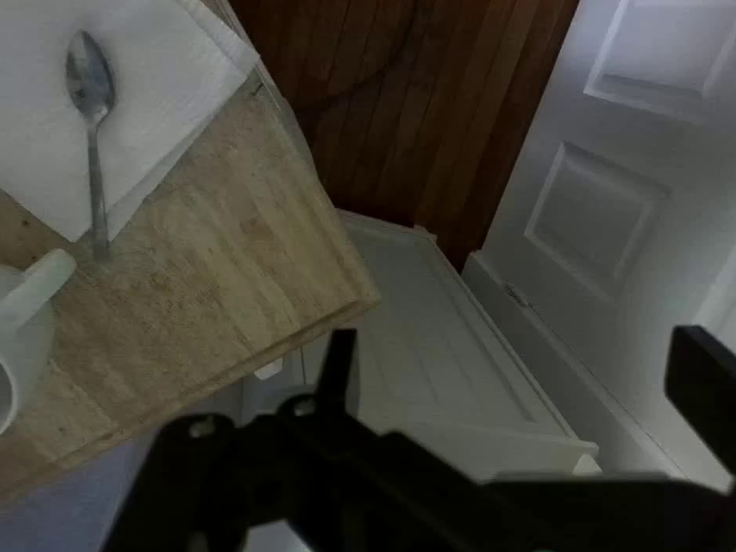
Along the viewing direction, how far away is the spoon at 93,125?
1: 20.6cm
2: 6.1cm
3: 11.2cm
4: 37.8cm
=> 4
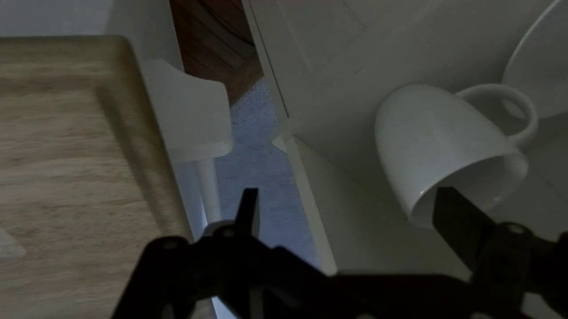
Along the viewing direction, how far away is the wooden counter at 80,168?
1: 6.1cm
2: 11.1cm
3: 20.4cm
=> 3
